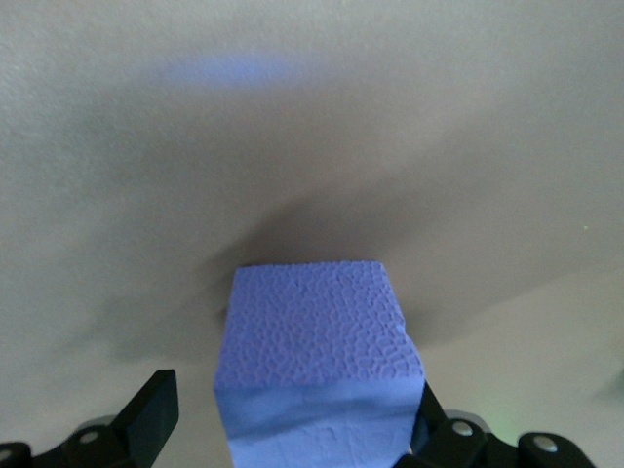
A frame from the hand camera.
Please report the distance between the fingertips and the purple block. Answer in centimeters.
6.2
